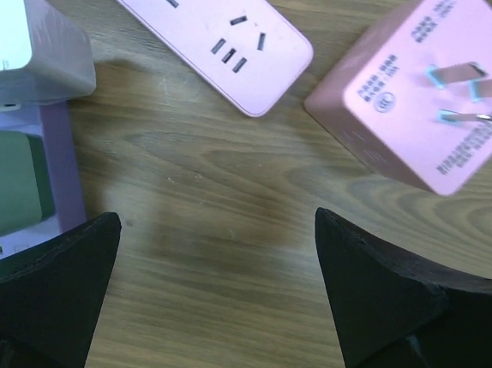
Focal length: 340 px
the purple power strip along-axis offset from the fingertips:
41 mm
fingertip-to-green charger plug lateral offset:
77 mm to the left
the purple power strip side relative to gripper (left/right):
left
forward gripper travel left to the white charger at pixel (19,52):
10 mm
